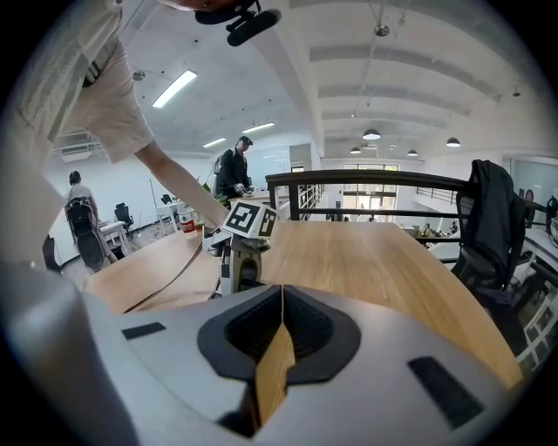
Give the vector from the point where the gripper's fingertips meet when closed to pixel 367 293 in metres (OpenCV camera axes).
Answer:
(0.189, 0.096, 0.122)

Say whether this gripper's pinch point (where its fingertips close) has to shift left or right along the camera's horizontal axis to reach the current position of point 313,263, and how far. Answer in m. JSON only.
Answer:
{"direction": "right", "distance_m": 0.099}

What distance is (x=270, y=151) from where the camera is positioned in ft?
18.62

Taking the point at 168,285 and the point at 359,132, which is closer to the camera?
the point at 168,285

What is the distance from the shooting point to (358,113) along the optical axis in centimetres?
382.5

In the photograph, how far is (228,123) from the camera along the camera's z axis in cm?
482.6

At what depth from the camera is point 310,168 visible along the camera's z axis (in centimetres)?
555.8

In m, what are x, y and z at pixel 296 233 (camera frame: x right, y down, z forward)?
(0.070, 0.048, 0.570)

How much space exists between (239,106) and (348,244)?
5.58m

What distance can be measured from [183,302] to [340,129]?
7.54 metres

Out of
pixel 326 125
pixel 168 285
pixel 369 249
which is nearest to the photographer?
pixel 168 285

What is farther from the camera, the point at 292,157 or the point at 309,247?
the point at 292,157

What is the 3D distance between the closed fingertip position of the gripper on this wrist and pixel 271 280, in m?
0.22

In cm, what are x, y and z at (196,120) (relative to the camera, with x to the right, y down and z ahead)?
(-334.3, -404.2, 394.5)

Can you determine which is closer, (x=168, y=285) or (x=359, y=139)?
(x=168, y=285)

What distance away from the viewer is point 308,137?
5001 millimetres

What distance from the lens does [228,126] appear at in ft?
16.96

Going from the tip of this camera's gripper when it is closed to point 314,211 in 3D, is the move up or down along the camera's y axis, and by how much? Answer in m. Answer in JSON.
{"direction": "up", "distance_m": 0.123}

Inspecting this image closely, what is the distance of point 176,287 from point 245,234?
284 millimetres

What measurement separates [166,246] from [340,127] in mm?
7301

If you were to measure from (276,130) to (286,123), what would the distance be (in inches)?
20.49

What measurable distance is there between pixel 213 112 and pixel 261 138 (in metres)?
2.42

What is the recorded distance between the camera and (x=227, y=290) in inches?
8.02

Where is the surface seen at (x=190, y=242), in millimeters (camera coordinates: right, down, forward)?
(-425, 97, 549)

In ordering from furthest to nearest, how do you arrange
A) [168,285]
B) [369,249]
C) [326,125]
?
[326,125], [369,249], [168,285]

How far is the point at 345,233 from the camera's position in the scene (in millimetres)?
515

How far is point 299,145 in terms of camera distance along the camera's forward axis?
5.34 m
